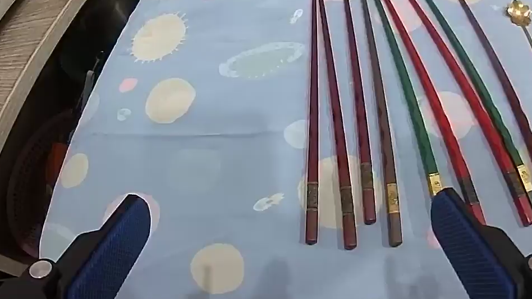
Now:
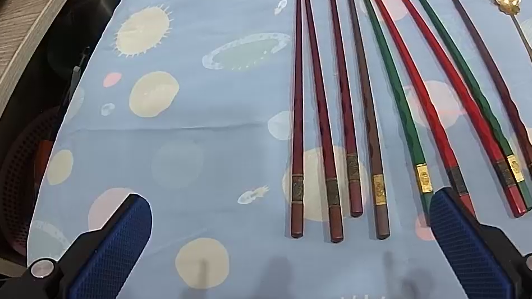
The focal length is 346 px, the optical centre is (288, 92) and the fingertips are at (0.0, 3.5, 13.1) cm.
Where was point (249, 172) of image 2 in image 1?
[264, 179]
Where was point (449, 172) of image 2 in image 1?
[461, 182]
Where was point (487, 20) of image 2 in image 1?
[500, 32]
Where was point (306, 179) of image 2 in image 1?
[321, 187]
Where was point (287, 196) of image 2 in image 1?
[302, 203]
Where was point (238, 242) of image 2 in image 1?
[253, 248]
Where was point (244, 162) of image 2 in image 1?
[259, 170]
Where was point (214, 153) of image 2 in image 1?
[229, 160]
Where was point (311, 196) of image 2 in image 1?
[325, 204]
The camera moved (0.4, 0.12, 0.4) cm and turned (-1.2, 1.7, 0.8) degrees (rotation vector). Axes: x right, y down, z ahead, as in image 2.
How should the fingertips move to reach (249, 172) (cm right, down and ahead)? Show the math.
Match in image 1: (264, 179)
Lens distortion: small
Without the rotation = (264, 179) rotated by (1.2, -1.7, -0.8) degrees = (255, 172)
Parallax in x = 255 − 249 = 6 px, too small to triangulate
Depth by eye ≈ 22.4 cm
Right of the camera = (x − centre x) × depth / focal length = (249 − 288) × 22.4 / 346 = -2.5 cm
Down from the camera = (y − centre y) × depth / focal length = (172 − 92) × 22.4 / 346 = 5.2 cm
From the fingertips = (right, down, depth) − fingertips = (-2.5, 5.2, 22.4) − (0.0, 3.5, 13.1) = (-2.5, 1.7, 9.3) cm
Between the fingers? no
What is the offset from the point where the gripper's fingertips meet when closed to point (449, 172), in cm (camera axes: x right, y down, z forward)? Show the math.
Match in image 1: (461, 182)
Lens distortion: too large to triangulate
Depth by eye ≈ 19.8 cm
Right of the camera ≈ 10.2 cm
Down from the camera ≈ 5.1 cm
From the fingertips = (right, down, depth) − fingertips = (10.2, 5.1, 19.8) − (0.0, 3.5, 13.1) = (10.2, 1.6, 6.7) cm
Between the fingers? no
